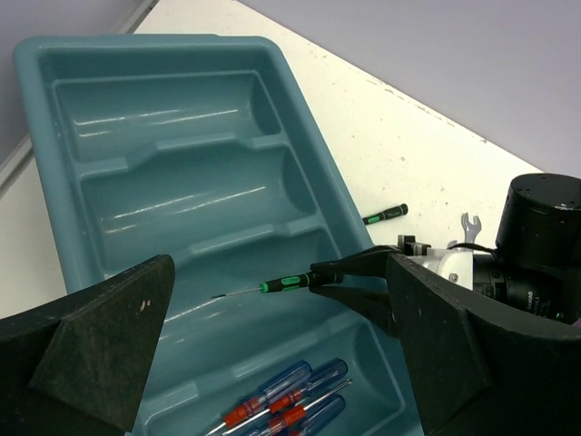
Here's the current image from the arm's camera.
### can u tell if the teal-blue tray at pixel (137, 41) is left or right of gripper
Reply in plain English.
Relative to my fingers, the teal-blue tray at pixel (137, 41) is on my left.

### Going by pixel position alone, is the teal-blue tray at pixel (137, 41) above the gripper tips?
Yes.

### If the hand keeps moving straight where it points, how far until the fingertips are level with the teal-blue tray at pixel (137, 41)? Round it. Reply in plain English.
Only counting the approach direction, the teal-blue tray at pixel (137, 41) is forward of the fingertip plane by 13 inches.

